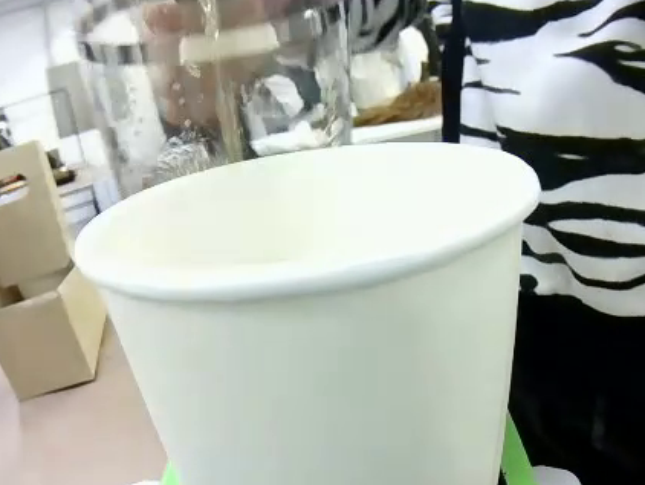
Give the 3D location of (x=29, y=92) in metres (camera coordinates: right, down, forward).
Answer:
(-3.326, -1.771, 5.621)

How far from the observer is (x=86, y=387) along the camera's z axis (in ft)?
1.541

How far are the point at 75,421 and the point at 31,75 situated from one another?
20.994ft

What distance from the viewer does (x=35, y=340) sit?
45.4 centimetres

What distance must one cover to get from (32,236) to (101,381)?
168 millimetres

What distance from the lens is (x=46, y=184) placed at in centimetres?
51.0

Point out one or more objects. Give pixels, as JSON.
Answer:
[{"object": "glass pitcher", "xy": [208, 45]}, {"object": "brown cardboard carrier", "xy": [31, 291]}, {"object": "white paper cup", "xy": [314, 367]}]

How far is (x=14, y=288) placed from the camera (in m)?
0.549

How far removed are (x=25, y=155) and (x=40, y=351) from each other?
195 mm

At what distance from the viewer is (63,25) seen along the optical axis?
5.677 meters

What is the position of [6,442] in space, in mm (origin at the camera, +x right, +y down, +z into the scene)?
(-268, 165, 396)

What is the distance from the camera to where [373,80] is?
3.478m

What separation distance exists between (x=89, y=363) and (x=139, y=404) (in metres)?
0.089

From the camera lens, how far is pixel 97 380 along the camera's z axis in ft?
1.582

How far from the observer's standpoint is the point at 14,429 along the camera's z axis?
41.7 centimetres
